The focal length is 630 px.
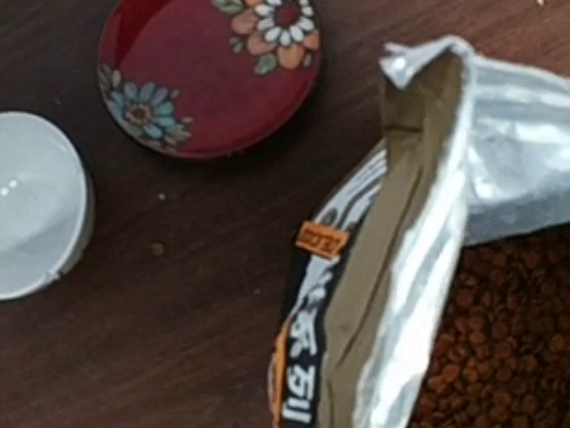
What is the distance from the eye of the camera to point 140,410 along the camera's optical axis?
0.393m

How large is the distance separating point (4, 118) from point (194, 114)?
0.128 meters

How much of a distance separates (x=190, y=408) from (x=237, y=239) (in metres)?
0.115

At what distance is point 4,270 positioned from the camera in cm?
37.9

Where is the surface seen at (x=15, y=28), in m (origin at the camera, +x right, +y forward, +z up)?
(-0.215, 0.453, 0.145)

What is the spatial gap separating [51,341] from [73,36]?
22.7 centimetres

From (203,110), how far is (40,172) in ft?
0.394

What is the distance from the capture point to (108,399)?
39.6 centimetres

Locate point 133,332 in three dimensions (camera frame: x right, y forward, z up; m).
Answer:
(-0.100, 0.403, -0.079)

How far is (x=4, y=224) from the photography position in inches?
15.80

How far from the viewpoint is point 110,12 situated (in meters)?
0.447

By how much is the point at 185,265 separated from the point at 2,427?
0.179 meters

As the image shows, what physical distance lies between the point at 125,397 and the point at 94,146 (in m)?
0.175

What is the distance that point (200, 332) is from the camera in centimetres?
40.0

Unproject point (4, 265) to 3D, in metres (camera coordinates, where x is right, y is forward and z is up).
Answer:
(-0.185, 0.387, -0.036)

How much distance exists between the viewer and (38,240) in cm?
40.4

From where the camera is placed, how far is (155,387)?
0.395m

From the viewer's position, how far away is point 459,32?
16.62 inches
